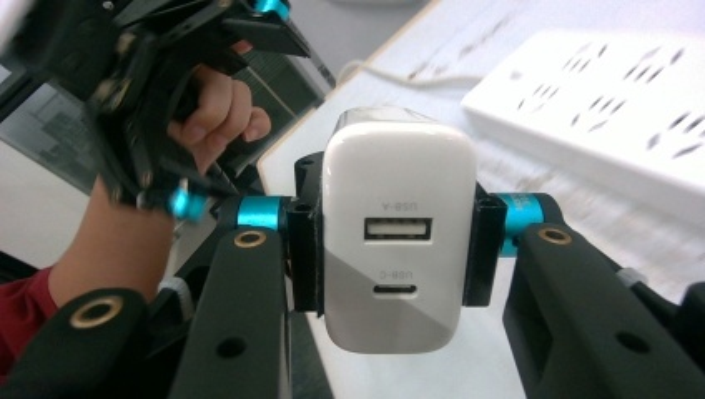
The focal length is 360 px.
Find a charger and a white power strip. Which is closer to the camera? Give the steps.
Charger: at (398, 177), depth: about 7.8 cm
White power strip: at (591, 98), depth: about 20.2 cm
Comparison: 7.8 < 20.2
Closer: charger
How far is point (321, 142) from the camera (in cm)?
46.6
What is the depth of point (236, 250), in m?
0.07
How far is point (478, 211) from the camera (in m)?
0.08
